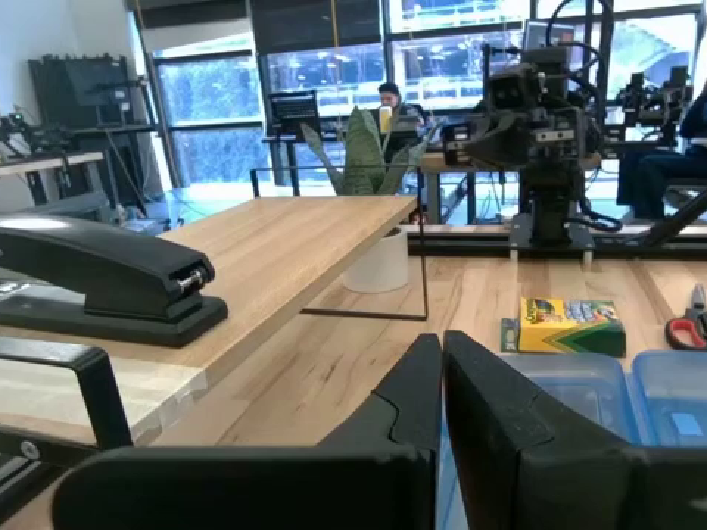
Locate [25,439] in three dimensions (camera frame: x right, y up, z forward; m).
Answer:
(-0.116, -0.062, 0.178)

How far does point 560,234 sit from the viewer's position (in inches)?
27.29

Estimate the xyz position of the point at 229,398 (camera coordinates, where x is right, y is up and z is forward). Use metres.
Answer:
(-0.111, -0.120, 0.439)

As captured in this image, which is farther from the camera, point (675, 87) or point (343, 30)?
point (343, 30)

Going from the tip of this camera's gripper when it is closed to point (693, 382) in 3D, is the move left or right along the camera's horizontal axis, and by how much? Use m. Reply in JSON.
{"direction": "right", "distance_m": 0.237}

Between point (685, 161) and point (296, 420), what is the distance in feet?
9.616

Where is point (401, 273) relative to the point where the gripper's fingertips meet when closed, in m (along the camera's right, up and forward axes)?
(0.046, 0.009, 0.533)

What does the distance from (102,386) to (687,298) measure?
23.91 inches

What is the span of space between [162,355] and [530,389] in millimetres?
183

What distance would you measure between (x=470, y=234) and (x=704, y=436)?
0.495 metres

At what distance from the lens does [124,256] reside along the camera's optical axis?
0.763ft

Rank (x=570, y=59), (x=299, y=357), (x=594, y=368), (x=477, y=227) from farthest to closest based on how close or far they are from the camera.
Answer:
1. (x=477, y=227)
2. (x=570, y=59)
3. (x=299, y=357)
4. (x=594, y=368)

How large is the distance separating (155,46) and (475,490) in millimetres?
4952

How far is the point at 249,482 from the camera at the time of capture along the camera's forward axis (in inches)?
1.43

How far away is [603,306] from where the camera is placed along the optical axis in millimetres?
467

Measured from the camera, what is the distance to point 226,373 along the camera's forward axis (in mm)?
219

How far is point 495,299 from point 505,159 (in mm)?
171

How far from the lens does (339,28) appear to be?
143.48 inches

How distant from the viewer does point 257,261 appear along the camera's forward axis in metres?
0.340

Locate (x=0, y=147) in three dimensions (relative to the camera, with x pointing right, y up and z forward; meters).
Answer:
(-2.126, 0.709, 3.069)

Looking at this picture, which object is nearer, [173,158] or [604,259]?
[604,259]

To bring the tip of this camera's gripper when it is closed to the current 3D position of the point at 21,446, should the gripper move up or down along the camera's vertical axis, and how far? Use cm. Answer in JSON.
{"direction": "down", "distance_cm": 4.5}

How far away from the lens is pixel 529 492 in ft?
0.179

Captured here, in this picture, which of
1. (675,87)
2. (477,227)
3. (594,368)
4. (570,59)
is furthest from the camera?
(675,87)

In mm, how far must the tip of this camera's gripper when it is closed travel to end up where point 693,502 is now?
74

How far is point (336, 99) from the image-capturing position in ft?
12.387

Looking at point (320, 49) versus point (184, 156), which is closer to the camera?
point (320, 49)
